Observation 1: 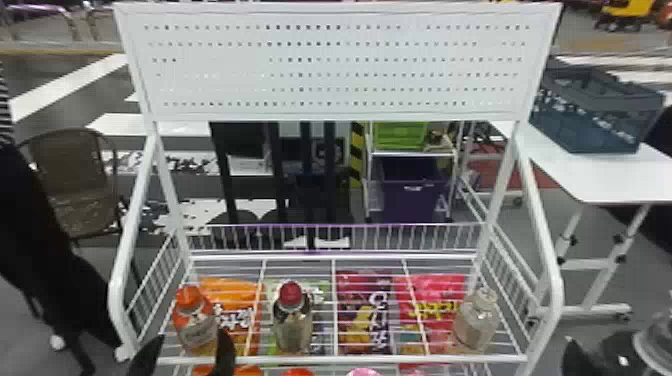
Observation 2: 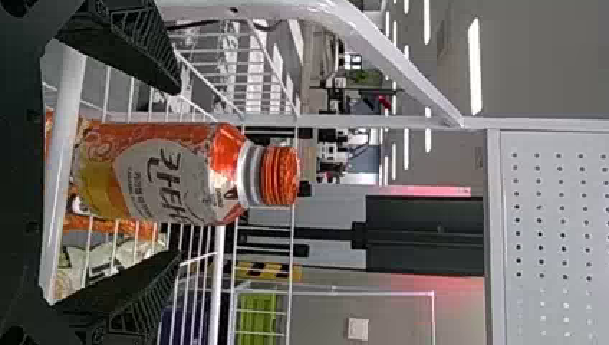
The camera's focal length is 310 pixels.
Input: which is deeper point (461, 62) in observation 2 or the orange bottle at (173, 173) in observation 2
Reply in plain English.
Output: Farther: point (461, 62) in observation 2
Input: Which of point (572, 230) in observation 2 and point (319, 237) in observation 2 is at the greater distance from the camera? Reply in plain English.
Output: It would be point (319, 237) in observation 2.
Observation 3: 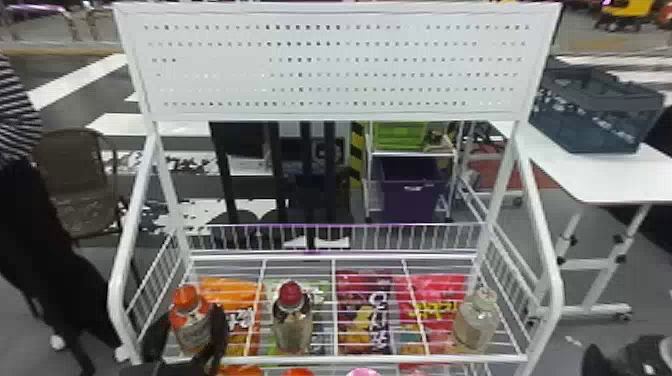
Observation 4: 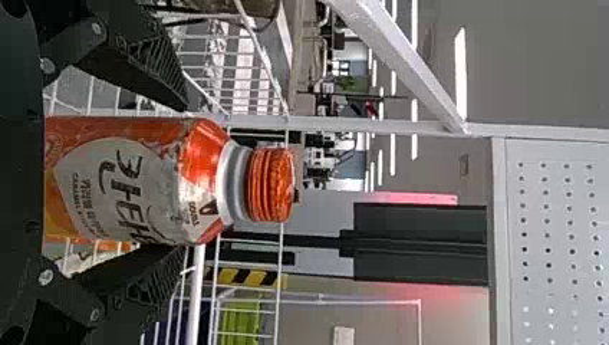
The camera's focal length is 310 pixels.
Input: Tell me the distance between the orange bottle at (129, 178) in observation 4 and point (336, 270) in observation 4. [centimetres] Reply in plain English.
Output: About 185 centimetres.
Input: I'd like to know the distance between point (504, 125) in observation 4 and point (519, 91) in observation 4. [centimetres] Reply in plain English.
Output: About 313 centimetres, straight-line.
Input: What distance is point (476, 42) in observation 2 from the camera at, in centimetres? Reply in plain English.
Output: 390 centimetres.
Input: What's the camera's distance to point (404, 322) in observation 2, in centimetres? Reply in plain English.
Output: Roughly 185 centimetres from the viewpoint.
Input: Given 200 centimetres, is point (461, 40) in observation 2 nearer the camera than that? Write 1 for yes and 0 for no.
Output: 0
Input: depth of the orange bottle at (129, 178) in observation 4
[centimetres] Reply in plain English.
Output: I'd estimate 13 centimetres.
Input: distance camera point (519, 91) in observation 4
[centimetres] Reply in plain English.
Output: Estimated at 286 centimetres.
